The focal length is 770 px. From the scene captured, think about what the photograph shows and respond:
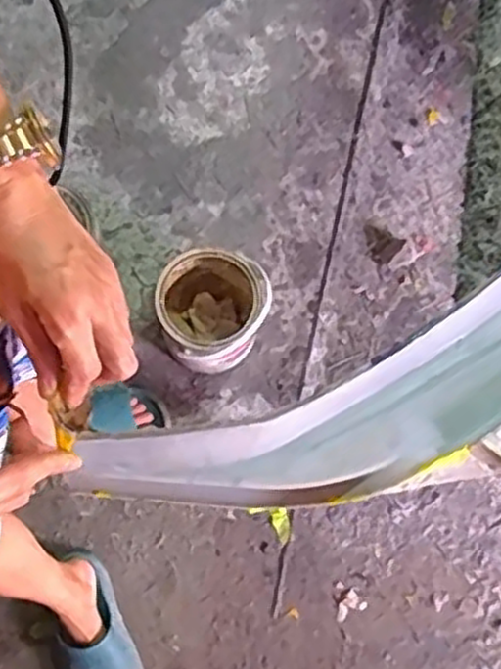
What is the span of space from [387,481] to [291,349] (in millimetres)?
860

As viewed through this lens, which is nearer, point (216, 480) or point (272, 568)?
point (216, 480)

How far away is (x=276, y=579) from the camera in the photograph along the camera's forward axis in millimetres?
1265

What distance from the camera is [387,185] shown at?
1440 millimetres

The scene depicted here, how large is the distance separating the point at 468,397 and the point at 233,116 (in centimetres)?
108.3

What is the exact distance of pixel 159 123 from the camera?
4.792 ft

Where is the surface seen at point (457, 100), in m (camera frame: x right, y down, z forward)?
(0.385, -0.440, 1.495)

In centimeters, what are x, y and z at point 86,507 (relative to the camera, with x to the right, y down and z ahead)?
(-27.8, 29.2, 126.5)

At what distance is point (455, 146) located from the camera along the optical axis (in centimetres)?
146.6

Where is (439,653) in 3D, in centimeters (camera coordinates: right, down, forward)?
(30.0, 51.3, 124.3)

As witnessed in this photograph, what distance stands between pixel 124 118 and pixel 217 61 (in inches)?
8.44

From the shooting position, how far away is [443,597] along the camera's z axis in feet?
4.166

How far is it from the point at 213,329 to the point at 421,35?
0.720 metres

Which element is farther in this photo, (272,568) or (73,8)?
(73,8)

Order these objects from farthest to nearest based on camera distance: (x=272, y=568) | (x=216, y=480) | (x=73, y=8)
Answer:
(x=73, y=8)
(x=272, y=568)
(x=216, y=480)

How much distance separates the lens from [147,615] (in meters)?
1.239

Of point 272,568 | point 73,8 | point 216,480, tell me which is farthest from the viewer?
point 73,8

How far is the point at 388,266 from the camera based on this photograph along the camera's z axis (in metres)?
1.390

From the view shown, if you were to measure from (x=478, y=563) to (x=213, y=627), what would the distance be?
0.448 meters

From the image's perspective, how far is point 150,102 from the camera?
57.79 inches

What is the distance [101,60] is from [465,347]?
1.203m

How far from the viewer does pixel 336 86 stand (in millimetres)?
1499
